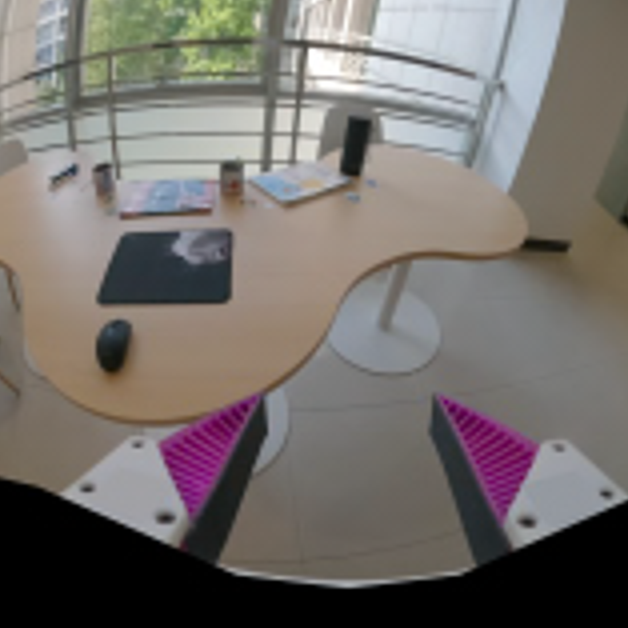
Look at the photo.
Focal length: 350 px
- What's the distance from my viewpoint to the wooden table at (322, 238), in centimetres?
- I'd estimate 85.5 centimetres.
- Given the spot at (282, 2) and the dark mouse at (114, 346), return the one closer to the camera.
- The dark mouse at (114, 346) is nearer.
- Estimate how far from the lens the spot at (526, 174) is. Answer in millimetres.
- The camera is 1889 millimetres from the spot at (526, 174).
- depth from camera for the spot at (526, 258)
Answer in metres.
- The spot at (526, 258) sits about 2.268 metres away.
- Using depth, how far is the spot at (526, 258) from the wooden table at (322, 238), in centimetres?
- I get 212.2 centimetres.
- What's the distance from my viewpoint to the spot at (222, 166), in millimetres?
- The camera is 915 millimetres from the spot at (222, 166).
